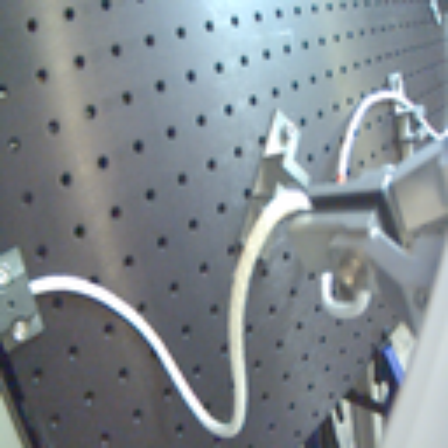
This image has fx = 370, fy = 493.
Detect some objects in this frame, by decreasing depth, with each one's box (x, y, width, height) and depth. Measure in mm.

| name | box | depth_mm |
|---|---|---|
| silver metal bracket | [388, 74, 39, 84] | 405 |
| silver metal bracket | [242, 108, 70, 134] | 270 |
| silver metal bracket | [0, 248, 42, 102] | 180 |

